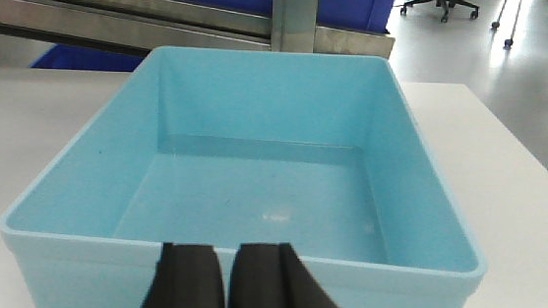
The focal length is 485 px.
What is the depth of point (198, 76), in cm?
51.9
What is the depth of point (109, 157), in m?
0.381
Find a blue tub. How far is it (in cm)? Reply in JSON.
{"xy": [253, 191], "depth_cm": 45.6}
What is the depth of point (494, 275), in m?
0.379
